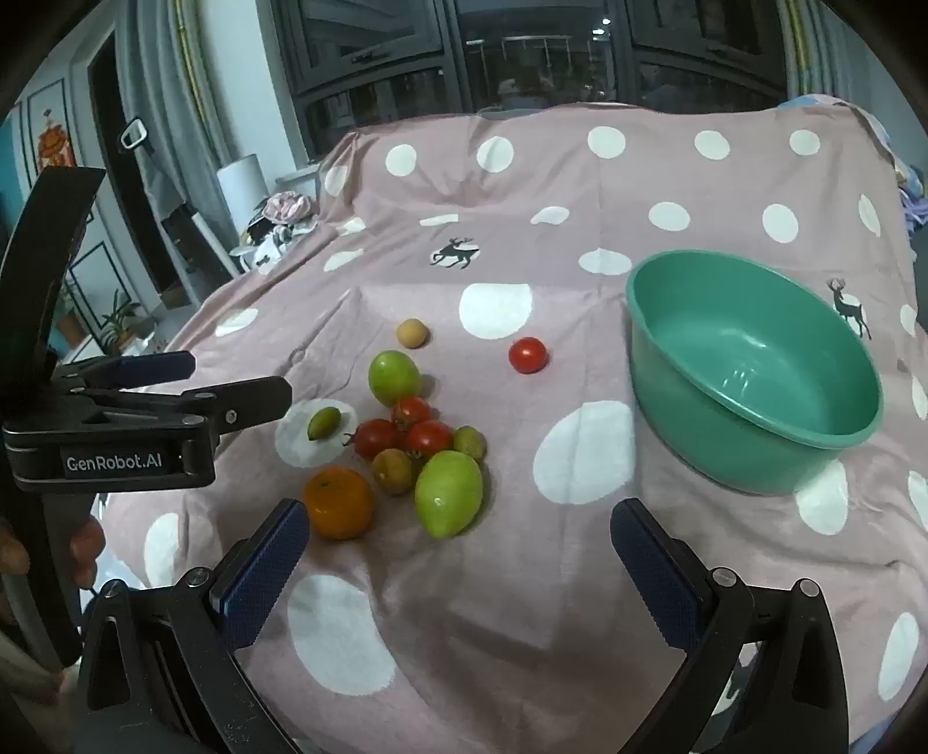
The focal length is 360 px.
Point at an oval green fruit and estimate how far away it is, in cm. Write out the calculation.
Location: (449, 485)
Edges: (414, 494), (482, 494)
Size in pixels = 482 - 414 = 68 px
Real size ≈ 3.5 cm
Distance = focal length * real size / size in pixels = 360 * 3.5 / 68 = 18.5 cm
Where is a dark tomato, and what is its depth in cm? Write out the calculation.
Location: (375, 435)
Edges: (354, 447), (397, 427)
Size in pixels = sqrt((397 - 354)^2 + (447 - 427)^2) = 47 px
Real size ≈ 3.1 cm
Distance = focal length * real size / size in pixels = 360 * 3.1 / 47 = 23.7 cm
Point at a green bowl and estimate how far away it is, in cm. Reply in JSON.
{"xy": [752, 378], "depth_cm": 22.4}
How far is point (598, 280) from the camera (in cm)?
36.4
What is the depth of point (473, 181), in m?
0.567
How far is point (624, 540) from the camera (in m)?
0.095
